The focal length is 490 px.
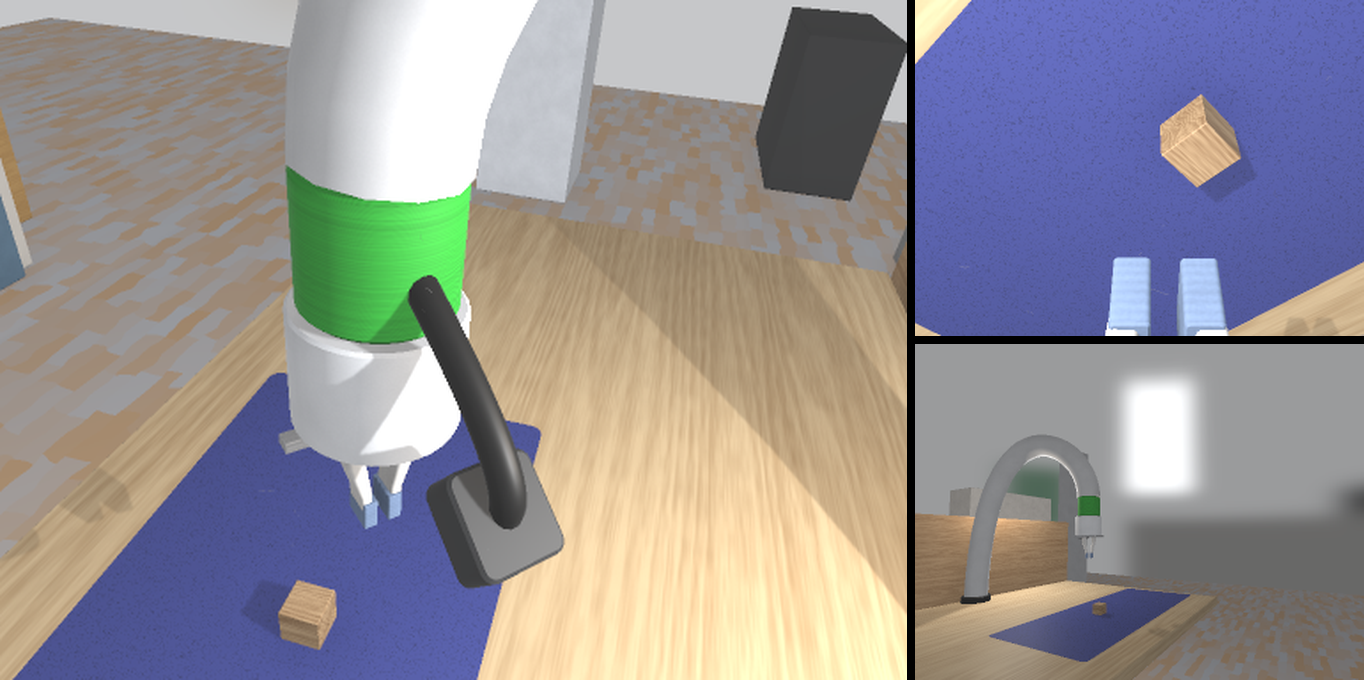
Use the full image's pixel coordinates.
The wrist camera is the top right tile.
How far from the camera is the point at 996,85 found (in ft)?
0.812

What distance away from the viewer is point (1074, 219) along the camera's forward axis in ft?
0.989

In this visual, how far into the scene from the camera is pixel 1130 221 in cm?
30.2

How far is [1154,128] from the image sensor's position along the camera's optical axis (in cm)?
26.1

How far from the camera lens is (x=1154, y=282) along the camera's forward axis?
1.103 ft

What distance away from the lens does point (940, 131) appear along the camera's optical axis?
26.4 cm

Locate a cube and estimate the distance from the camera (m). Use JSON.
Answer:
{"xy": [1199, 142], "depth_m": 0.233}

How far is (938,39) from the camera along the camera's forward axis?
233mm

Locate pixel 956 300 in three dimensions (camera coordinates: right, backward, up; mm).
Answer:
(-128, -349, -93)

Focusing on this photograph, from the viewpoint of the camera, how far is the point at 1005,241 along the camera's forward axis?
12.32 inches
